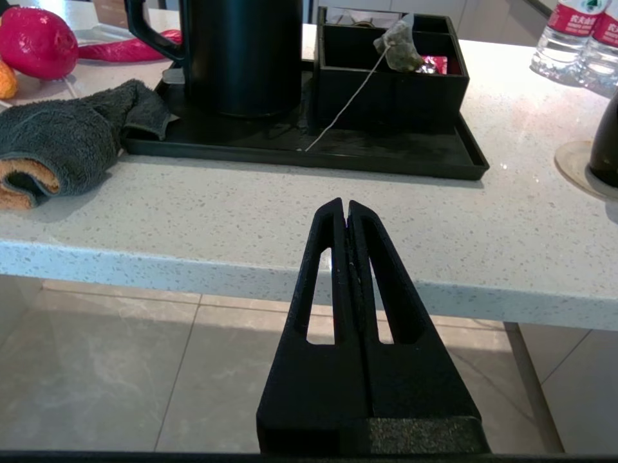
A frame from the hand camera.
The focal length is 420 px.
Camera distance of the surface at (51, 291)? 132.7 centimetres
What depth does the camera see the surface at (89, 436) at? 104.2 centimetres
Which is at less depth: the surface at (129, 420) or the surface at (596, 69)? The surface at (596, 69)
